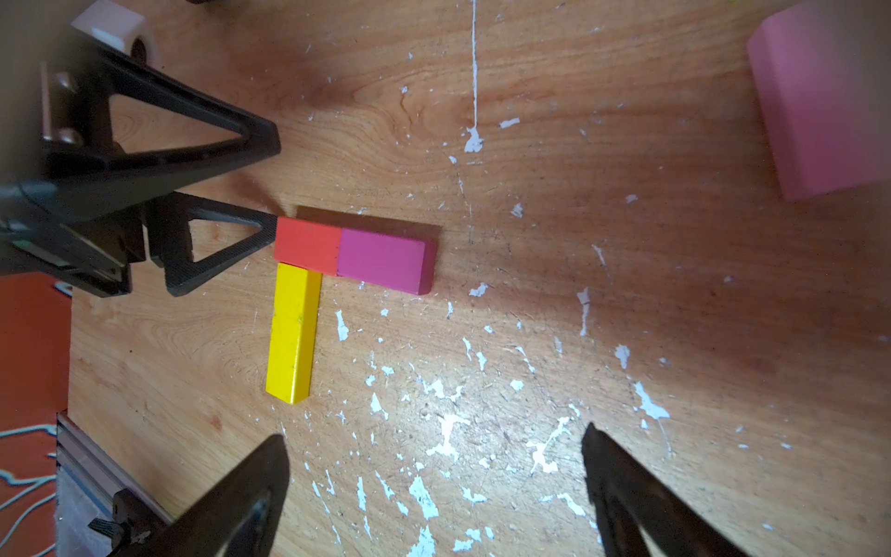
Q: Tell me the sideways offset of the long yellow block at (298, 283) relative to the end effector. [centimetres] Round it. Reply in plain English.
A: Centering the tool tip on the long yellow block at (298, 283) calls for a sideways translation of 10 cm left.
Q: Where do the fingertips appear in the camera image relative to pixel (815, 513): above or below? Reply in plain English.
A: The fingertips appear above pixel (815, 513) in the camera image.
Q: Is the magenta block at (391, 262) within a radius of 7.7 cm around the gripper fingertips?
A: No.
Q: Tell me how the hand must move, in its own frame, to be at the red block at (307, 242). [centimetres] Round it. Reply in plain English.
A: To touch the red block at (307, 242), the robot must shift its gripper 9 cm left, 1 cm up and 13 cm forward.
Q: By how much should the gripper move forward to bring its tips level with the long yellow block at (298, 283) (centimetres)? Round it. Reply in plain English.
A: Projected onto the approach axis, the distance from the fingertips to the long yellow block at (298, 283) comes to 13 cm.
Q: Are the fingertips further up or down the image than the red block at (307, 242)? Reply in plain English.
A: The fingertips are further down in the image.
